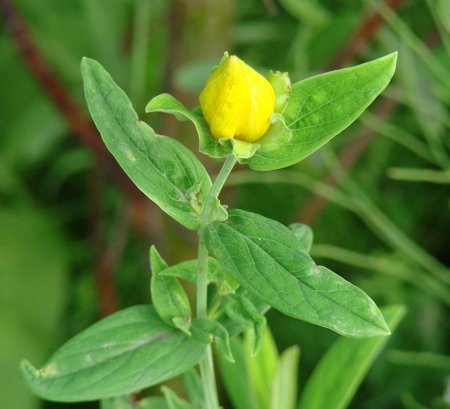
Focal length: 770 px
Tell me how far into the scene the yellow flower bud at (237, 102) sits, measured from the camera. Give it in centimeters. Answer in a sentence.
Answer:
The camera is separated from the yellow flower bud at (237, 102) by 17.8 cm.
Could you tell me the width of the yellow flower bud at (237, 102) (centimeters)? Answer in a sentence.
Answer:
In reality, the yellow flower bud at (237, 102) is 1.7 cm wide.
